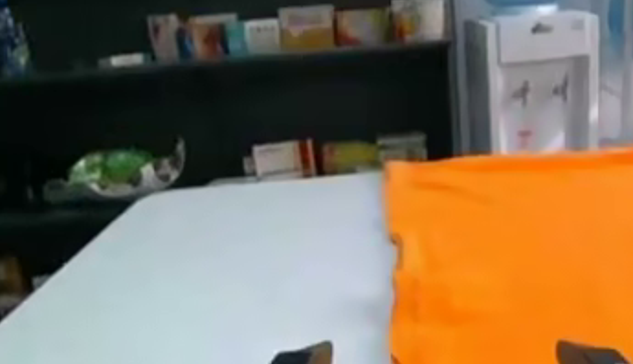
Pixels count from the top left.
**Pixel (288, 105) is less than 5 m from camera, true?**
Yep

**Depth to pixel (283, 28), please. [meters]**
It's 1.772 m away.

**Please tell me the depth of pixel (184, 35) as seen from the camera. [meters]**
1.840 m from the camera.

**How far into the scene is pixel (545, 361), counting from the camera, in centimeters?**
Approximately 28.8 cm.

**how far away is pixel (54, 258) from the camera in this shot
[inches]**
The camera is 85.2 in from pixel (54, 258).

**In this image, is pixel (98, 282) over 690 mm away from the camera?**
Nope

